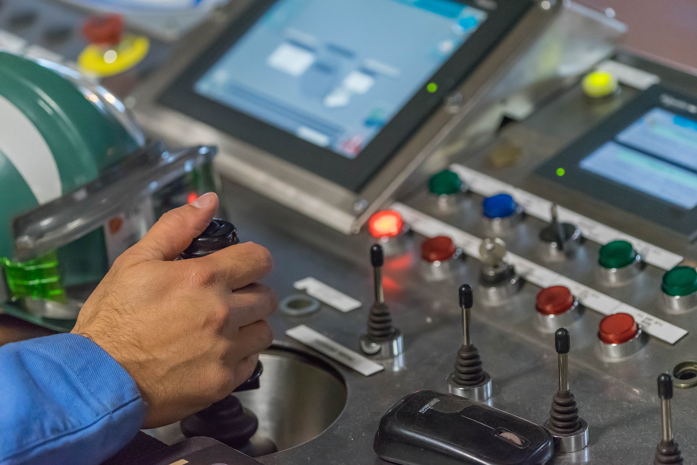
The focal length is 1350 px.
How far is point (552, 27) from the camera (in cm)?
104.8
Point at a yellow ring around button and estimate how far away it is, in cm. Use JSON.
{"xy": [113, 56], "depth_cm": 126.1}
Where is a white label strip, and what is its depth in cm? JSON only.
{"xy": [542, 274], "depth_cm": 91.0}
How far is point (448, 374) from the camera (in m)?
0.842
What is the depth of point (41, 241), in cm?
87.0
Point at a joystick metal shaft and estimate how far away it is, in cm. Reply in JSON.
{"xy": [565, 404], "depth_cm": 76.9}
